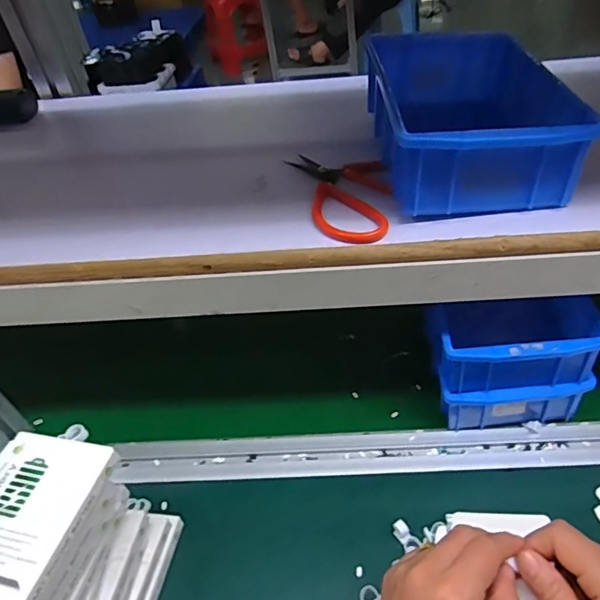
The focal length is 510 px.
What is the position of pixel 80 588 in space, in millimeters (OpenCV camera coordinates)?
(-140, 187, 363)

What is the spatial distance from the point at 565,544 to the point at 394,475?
0.544 feet

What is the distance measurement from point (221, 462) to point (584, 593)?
31.7cm

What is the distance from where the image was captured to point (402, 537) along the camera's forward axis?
1.378ft

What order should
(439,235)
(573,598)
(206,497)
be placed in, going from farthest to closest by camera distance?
1. (439,235)
2. (206,497)
3. (573,598)

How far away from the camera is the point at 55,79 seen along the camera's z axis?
0.59 meters

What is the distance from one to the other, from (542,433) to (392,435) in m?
0.14

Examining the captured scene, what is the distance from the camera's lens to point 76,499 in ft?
1.12

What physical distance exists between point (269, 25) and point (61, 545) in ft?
8.98

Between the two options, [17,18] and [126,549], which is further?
[17,18]

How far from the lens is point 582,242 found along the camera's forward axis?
0.33 metres

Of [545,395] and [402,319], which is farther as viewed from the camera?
[402,319]

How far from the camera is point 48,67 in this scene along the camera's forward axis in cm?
58.4

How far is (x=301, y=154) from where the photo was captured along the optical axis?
433mm

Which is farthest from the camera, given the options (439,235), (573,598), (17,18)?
(439,235)

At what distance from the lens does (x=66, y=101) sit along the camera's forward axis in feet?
1.93

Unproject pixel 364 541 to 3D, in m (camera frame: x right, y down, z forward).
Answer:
(0.055, 0.196, 0.428)

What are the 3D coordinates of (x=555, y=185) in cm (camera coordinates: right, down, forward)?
(17.3, -7.7, 32.8)

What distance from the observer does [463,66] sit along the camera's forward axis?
0.44 meters

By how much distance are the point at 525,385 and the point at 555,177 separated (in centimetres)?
19.5

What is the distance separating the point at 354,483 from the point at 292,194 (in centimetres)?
26.0

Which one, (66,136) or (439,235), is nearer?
(66,136)

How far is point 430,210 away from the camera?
0.34 metres
